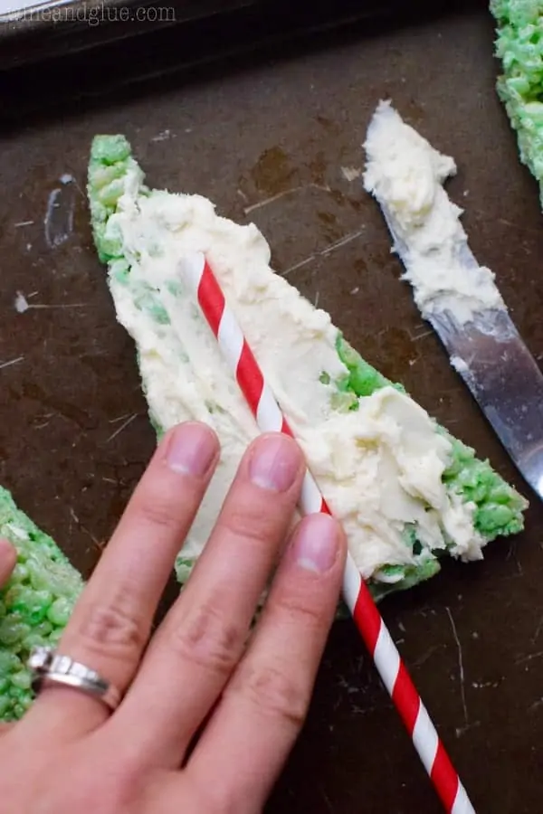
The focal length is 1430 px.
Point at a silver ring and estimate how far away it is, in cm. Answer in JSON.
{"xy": [70, 676], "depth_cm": 28.8}
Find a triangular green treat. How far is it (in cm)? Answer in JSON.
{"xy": [330, 385], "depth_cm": 36.2}
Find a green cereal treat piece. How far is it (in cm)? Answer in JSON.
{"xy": [345, 392], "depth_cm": 36.2}
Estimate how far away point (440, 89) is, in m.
0.380
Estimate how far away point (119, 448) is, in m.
0.368
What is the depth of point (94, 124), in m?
0.378
